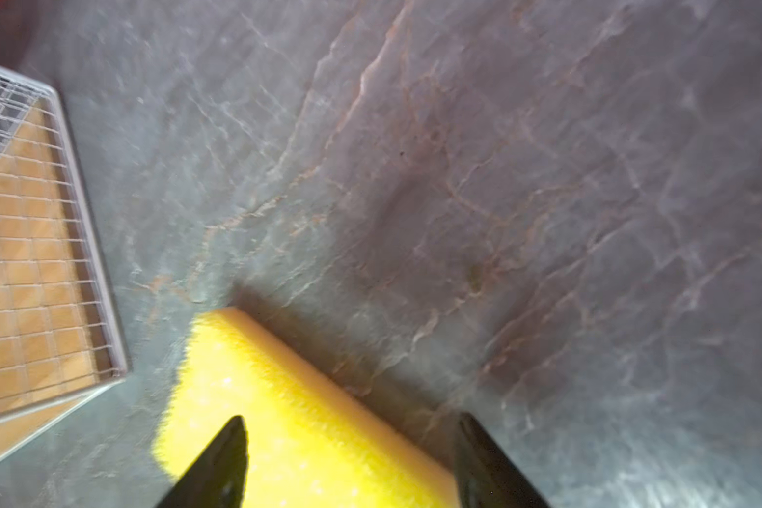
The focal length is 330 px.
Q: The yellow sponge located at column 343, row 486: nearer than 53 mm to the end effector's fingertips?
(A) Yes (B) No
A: A
